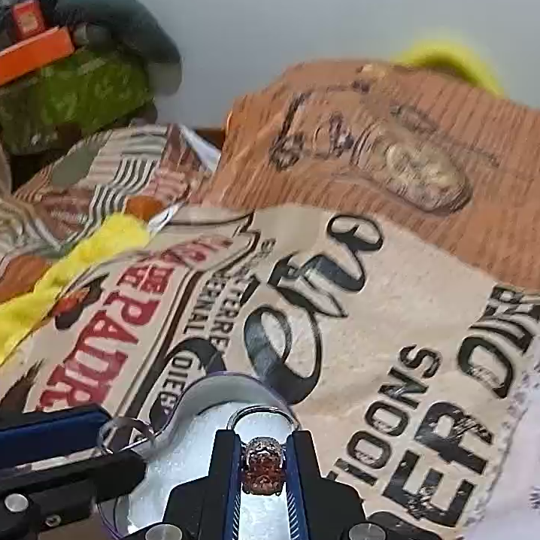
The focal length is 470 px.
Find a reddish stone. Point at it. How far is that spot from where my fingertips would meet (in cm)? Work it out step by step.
Where the fingertips would meet: at (258, 460), depth ≈ 12.9 cm
Reddish stone: at (262, 463), depth ≈ 12.2 cm
Ahead = object depth − fingertip depth = 12.2 − 12.9 = -0.7 cm
Right of the fingertips ≈ 0.1 cm
Down from the fingertips ≈ -0.1 cm
Distance = √(ahead² + right² + down²) = √((-0.7)² + 0.1² + (-0.1)²) = 0.7 cm
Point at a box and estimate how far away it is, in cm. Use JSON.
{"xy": [195, 459], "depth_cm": 21.3}
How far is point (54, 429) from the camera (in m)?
0.151
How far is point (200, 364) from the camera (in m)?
0.269
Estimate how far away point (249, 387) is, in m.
0.229
